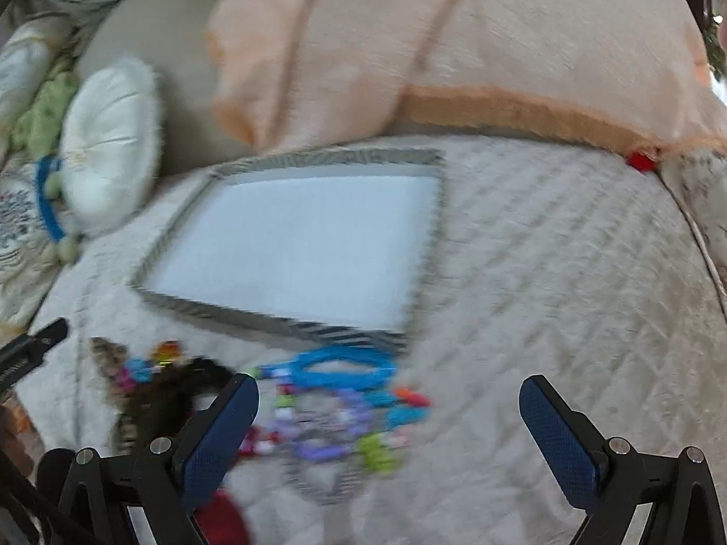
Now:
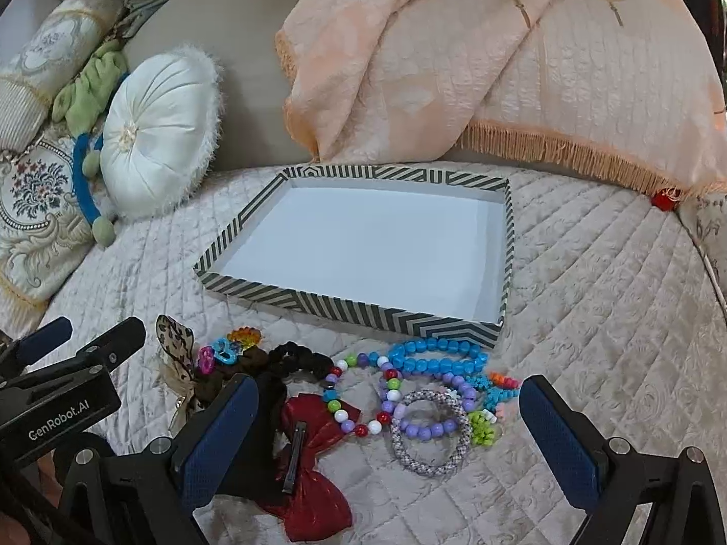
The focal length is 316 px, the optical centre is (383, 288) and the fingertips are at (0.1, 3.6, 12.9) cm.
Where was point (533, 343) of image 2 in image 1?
[457, 347]
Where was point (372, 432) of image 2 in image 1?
[265, 452]
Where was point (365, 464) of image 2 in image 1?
[260, 485]
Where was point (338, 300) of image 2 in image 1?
[238, 311]
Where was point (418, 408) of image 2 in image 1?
[311, 428]
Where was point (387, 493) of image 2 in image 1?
[280, 516]
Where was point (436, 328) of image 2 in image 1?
[330, 336]
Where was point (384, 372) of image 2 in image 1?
[281, 387]
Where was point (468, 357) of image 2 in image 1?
[373, 368]
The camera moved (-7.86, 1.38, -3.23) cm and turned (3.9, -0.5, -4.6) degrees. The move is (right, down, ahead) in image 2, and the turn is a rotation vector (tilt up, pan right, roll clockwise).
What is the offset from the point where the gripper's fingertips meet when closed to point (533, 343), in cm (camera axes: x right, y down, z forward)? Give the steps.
In image 1: (457, 347)
Lens distortion: too large to triangulate
Estimated depth: about 24.9 cm
Right of the camera: about 13.0 cm
Down from the camera: about 4.7 cm
From the fingertips = (right, down, depth) - fingertips = (13.0, 4.7, 24.9) - (0.1, 3.6, 12.9) = (12.9, 1.1, 12.0) cm
Between the fingers? no
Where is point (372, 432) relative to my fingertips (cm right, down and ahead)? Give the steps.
In image 1: (265, 452)
Lens distortion: too large to triangulate
Estimated depth: about 20.1 cm
Right of the camera: about -0.7 cm
Down from the camera: about 9.8 cm
From the fingertips = (right, down, depth) - fingertips = (-0.7, 9.8, 20.1) - (0.1, 3.6, 12.9) = (-0.8, 6.2, 7.2) cm
Between the fingers? no
